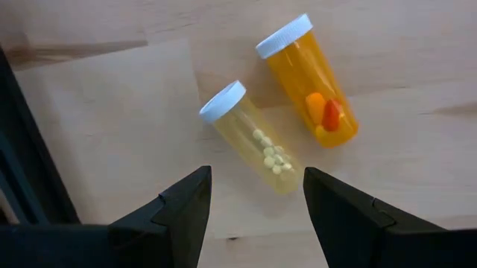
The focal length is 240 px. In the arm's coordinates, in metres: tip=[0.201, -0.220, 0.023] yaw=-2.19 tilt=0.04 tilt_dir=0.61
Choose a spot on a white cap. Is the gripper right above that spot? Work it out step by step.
White cap: pixel (299, 27)
Spot straight below the gripper: (259, 141)
Error right in the image ≈ 0.017 m
Error up in the image ≈ 0.065 m
Image right, in the arm's axes = (cos(yaw), sin(yaw)) = (cos(-2.19), sin(-2.19)) = (-0.580, -0.814)
Image up, in the arm's axes = (-sin(yaw), cos(yaw)) = (0.814, -0.580)
Move = error right × image right + error up × image up = 0.017 × (-0.580, -0.814) + 0.065 × (0.814, -0.580) = (0.043, -0.052) m
Goal = tip + move = (0.201, -0.220) + (0.043, -0.052) = (0.244, -0.272) m
Distance to move = √(0.043² + (-0.052)²) = 0.067 m
Lined up (within 0.02 m)? 0.067 ≥ 0.02, so no
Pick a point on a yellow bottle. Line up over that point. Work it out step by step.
Yellow bottle: pixel (291, 51)
Spot straight below the gripper: (259, 141)
Error right in the image ≈ 0.014 m
Error up in the image ≈ 0.054 m
Image right, in the arm's axes = (cos(yaw), sin(yaw)) = (cos(-2.19), sin(-2.19)) = (-0.580, -0.814)
Image up, in the arm's axes = (-sin(yaw), cos(yaw)) = (0.814, -0.580)
Move = error right × image right + error up × image up = 0.014 × (-0.580, -0.814) + 0.054 × (0.814, -0.580) = (0.036, -0.043) m
Goal = tip + move = (0.201, -0.220) + (0.036, -0.043) = (0.237, -0.263) m
Distance to move = √(0.036² + (-0.043)²) = 0.056 m
Lined up before moving (within 0.02 m)? 0.056 ≥ 0.02, so no
